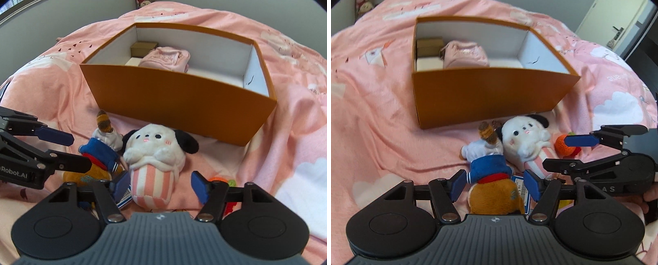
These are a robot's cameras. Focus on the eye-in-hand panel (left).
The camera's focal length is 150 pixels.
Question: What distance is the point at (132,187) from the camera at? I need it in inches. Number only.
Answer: 6.7

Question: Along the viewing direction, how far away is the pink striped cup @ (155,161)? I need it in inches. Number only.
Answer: 7.0

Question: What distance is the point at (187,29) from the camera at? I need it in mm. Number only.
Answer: 287

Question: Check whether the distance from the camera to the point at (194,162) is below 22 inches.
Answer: yes

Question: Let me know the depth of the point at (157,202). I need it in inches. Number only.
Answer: 6.6

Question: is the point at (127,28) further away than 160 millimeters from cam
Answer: yes

